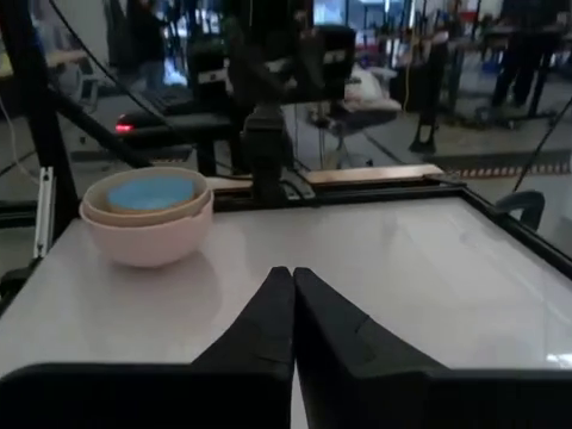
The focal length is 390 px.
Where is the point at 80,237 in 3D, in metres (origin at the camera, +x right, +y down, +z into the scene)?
(-0.328, 0.037, 0.590)

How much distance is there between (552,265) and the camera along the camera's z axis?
0.550 metres

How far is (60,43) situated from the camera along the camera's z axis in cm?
263.4

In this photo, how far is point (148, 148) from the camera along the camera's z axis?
0.959 metres

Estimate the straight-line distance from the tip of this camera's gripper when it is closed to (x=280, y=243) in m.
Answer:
0.479

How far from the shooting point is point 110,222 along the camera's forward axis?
455mm

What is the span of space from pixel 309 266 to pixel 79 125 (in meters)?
0.431

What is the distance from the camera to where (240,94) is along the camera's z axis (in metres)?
0.409

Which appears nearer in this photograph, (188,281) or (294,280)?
(294,280)

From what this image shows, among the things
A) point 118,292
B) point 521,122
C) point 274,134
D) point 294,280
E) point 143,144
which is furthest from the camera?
point 521,122

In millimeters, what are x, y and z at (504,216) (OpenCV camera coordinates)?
(348, 3, 650)

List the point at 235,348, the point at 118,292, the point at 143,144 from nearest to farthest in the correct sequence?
the point at 235,348
the point at 118,292
the point at 143,144

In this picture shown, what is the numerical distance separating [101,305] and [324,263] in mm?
293

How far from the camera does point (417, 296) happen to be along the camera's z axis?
1.592 feet

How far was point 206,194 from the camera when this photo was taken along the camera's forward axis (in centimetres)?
51.3

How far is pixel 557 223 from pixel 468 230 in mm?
2156

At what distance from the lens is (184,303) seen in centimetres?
46.0

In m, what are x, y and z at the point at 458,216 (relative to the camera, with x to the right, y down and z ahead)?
(0.285, 0.003, 0.673)

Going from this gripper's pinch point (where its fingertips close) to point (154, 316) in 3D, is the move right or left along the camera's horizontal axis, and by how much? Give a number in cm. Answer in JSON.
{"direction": "left", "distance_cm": 15.4}

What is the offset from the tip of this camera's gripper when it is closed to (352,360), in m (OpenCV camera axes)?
(0.009, 0.003, -0.049)

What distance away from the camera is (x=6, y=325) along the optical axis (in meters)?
0.414

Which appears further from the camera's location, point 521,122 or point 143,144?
point 521,122

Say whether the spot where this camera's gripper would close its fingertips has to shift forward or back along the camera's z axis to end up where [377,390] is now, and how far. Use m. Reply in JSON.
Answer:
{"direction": "back", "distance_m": 0.060}

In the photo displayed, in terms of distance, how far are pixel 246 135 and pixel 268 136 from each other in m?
0.037

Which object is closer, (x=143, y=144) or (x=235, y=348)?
(x=235, y=348)

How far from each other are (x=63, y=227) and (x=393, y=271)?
528 millimetres

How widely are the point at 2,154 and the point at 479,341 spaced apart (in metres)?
3.383
